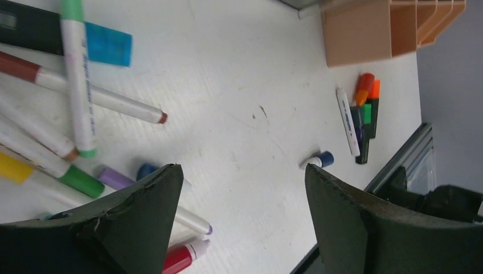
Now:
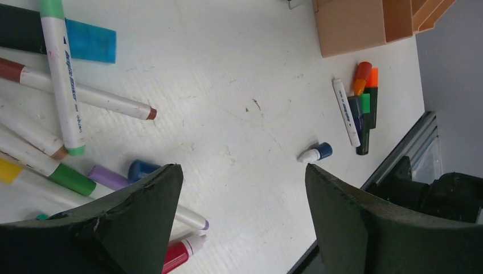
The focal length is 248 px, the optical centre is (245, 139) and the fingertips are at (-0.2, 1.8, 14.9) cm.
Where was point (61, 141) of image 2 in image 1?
[73, 143]
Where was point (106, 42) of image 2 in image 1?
[122, 46]
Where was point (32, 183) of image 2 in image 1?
[43, 184]
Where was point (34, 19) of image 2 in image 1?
[54, 20]
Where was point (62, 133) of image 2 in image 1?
[75, 135]
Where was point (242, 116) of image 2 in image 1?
[249, 122]
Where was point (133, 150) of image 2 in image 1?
[142, 153]
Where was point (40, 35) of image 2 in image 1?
[58, 37]
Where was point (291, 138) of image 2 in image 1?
[295, 146]
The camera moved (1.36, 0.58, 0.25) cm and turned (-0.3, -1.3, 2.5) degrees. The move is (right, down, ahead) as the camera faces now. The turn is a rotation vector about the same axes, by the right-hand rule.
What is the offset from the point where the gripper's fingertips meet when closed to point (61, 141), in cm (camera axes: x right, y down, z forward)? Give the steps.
Same point in image 1: (73, 143)
Lens distortion: small
Corrected for the turn = (73, 143) rotated by (0.3, 1.3, -2.5) degrees = (82, 149)
Shift in x = 82 - 61 = 21 px
Pixels from centre = 82 - 245 = -163 px
Depth = (focal length * move right - pixels from centre * move ahead) / shift = (248 * 1.36 - (-163) * 0.25) / 21 = (337.28 - (-40.75)) / 21 = 378.03 / 21 = 18.0 cm
Right of the camera: about -13.5 cm
Down from the camera: about 0.2 cm
From the fingertips = (right, down, depth) - fingertips = (-13.5, 0.2, 18.0) - (-0.2, 1.8, 14.9) = (-13.3, -1.6, 3.1) cm
Is that point where the fingertips would close? no
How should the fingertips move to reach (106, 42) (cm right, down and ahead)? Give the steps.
Same point in image 1: (122, 46)
Lens distortion: small
Corrected for the turn = (122, 46) rotated by (0.3, 1.3, -2.5) degrees = (125, 51)
Shift in x = 125 - 106 = 19 px
Pixels from centre = 125 - 245 = -120 px
Depth = (focal length * move right - pixels from centre * move ahead) / shift = (248 * 1.36 - (-120) * 0.25) / 19 = (337.28 - (-30)) / 19 = 367.28 / 19 = 19.3 cm
Right of the camera: about -11.0 cm
Down from the camera: about -7.6 cm
From the fingertips = (right, down, depth) - fingertips = (-11.0, -7.6, 19.3) - (-0.2, 1.8, 14.9) = (-10.8, -9.4, 4.4) cm
Is that point where the fingertips would close? no
